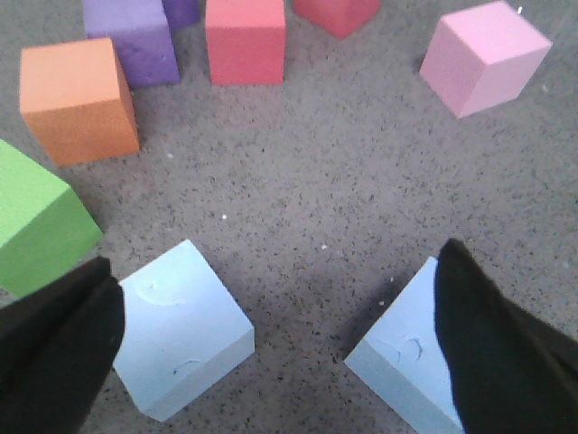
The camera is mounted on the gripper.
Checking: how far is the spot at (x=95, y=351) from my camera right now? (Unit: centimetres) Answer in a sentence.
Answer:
The spot at (x=95, y=351) sits about 8.3cm away.
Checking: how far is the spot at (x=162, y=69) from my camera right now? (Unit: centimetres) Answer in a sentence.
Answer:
The spot at (x=162, y=69) sits about 35.5cm away.
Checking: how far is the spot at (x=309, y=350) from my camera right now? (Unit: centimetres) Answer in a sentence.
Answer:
The spot at (x=309, y=350) sits about 26.4cm away.
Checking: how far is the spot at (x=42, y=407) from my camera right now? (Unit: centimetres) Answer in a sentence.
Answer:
The spot at (x=42, y=407) sits about 6.9cm away.
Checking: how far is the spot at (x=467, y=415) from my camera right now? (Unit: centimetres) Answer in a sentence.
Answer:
The spot at (x=467, y=415) sits about 8.6cm away.
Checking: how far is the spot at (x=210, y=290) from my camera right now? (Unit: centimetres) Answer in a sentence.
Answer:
The spot at (x=210, y=290) sits about 22.0cm away.
